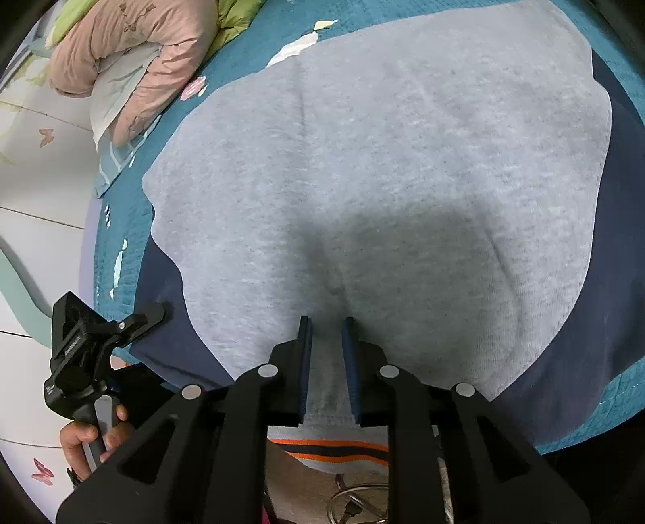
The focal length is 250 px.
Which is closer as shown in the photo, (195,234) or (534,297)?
(534,297)

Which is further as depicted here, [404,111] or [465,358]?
[404,111]

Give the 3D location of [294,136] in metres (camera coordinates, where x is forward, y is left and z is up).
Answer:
(0.139, 0.018, 0.078)

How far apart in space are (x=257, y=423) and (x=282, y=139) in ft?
0.488

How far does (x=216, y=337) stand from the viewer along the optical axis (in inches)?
5.60

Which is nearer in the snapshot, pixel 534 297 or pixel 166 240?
pixel 534 297

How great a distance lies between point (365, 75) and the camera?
123mm

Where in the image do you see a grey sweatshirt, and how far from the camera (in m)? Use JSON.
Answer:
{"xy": [363, 161], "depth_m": 0.119}

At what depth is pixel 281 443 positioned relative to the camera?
105mm

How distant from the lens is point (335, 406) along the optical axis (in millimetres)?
104

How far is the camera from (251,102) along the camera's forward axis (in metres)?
0.156

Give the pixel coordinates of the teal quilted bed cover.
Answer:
(250, 53)

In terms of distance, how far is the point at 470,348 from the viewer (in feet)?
0.286

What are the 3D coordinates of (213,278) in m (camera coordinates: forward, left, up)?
(0.148, 0.070, -0.011)

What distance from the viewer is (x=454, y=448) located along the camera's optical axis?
0.047 metres

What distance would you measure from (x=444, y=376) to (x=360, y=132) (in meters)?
0.129

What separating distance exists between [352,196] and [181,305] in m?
0.143

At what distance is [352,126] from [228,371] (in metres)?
0.163

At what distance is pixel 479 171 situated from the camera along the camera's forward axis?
0.090 m
